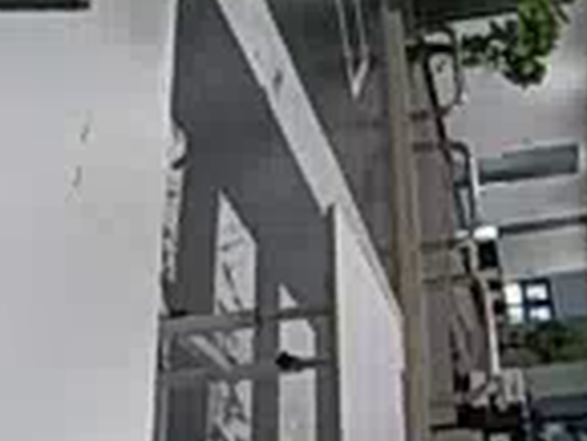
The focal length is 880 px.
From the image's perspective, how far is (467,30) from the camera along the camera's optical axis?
10.018 metres

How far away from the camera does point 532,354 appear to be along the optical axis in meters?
12.411

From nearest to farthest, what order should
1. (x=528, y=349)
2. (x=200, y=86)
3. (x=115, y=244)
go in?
(x=115, y=244) → (x=200, y=86) → (x=528, y=349)

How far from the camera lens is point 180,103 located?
3091mm

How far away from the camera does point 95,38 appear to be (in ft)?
2.313

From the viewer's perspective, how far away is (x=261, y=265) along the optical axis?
12.040 ft

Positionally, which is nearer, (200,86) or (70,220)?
(70,220)

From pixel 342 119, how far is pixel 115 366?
5412 millimetres

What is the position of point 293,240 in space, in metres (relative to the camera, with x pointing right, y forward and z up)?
(0.014, 4.274, -0.100)

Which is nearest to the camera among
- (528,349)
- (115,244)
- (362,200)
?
(115,244)

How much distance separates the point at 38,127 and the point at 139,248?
5.75 inches

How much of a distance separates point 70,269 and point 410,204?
7194 mm

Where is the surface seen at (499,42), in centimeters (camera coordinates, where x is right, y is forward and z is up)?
(229.0, 959.2, 196.7)

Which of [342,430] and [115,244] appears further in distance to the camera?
[342,430]

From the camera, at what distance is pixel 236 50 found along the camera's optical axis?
12.647 ft

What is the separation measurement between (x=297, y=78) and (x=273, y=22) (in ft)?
1.331

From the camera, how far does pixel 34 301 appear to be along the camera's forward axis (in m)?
0.560

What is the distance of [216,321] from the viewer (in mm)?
1690

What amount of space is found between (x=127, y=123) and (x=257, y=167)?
3.138 m

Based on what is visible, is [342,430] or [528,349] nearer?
[342,430]

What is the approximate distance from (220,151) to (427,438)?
4.086m

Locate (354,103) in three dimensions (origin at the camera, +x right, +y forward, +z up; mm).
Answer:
(469, 6568, 865)

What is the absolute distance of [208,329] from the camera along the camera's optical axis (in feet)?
5.557
